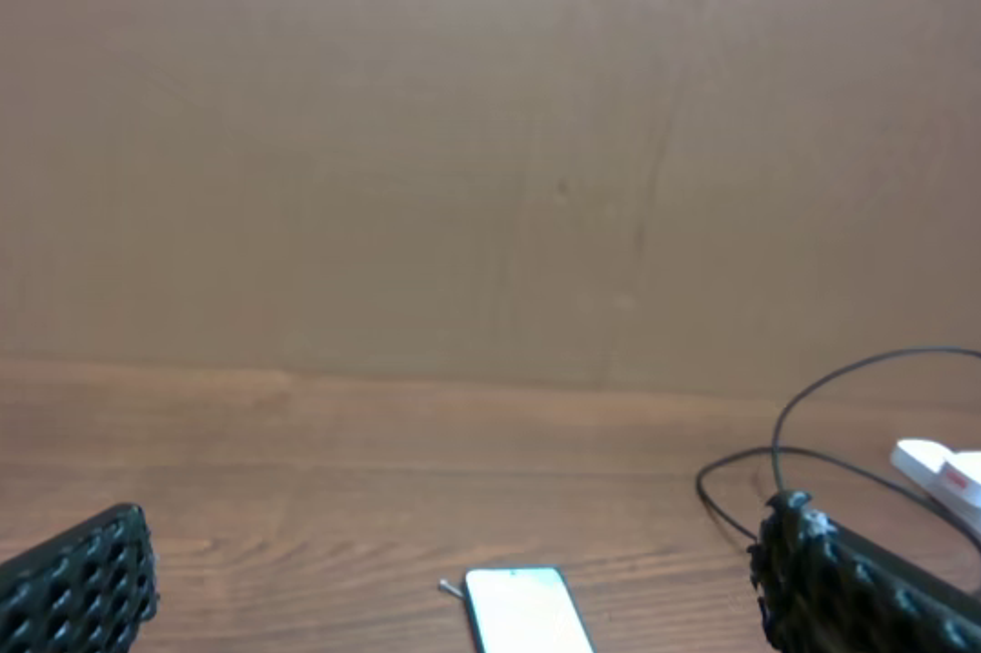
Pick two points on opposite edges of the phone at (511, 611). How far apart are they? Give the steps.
Actual size ≈ 7.6 cm
Opposite edges: (468, 611), (576, 611)
Size in pixels = 576 − 468 = 108 px
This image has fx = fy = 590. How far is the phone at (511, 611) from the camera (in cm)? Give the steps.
Distance from the camera = focal length × actual size / size in pixels = 590 × 7.6 / 108 = 41.5 cm
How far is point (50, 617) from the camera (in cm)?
7.2
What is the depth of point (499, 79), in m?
0.56
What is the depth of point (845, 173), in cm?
63.8
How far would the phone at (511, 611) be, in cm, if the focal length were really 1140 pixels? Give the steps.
Distance from the camera = focal length × actual size / size in pixels = 1140 × 7.6 / 108 = 80.2 cm
